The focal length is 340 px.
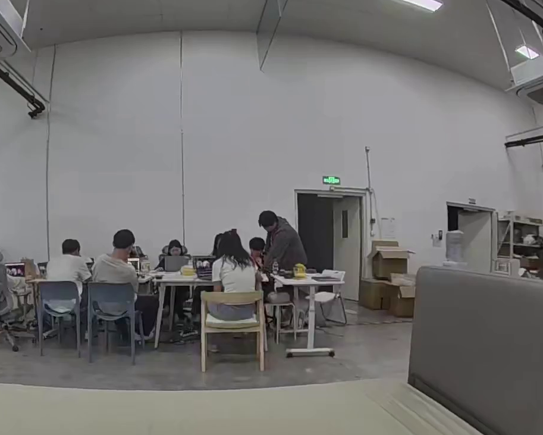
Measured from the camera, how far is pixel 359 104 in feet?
23.041

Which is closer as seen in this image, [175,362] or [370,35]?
[175,362]

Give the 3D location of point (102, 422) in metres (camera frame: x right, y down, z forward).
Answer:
(-0.540, 0.669, 0.868)

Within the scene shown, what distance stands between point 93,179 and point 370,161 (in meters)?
5.441

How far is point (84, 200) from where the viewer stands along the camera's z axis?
18.099 ft

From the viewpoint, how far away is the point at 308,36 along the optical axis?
22.609 feet

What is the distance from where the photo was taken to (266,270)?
4.011m

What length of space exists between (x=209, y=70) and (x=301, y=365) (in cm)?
563.7

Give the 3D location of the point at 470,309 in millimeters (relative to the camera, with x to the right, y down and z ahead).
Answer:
(721, 279, 1065)

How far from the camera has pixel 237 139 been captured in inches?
248.19

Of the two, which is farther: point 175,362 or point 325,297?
point 325,297

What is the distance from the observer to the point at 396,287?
5.439 meters

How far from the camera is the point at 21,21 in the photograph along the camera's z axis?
2.577 metres

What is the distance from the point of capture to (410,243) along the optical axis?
7.080 m

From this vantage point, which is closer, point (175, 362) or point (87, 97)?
point (175, 362)

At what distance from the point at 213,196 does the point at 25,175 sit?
144.65 inches

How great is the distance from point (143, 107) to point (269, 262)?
13.080 feet

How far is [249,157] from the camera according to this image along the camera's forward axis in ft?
20.736

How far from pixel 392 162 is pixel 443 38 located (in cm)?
312.7

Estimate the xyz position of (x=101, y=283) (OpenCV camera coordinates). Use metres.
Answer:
(-1.516, 0.563, 2.717)

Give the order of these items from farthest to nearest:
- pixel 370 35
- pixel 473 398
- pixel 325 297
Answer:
pixel 370 35 → pixel 325 297 → pixel 473 398

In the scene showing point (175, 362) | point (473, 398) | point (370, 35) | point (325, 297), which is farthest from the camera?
point (370, 35)

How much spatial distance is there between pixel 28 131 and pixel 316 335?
631.0cm
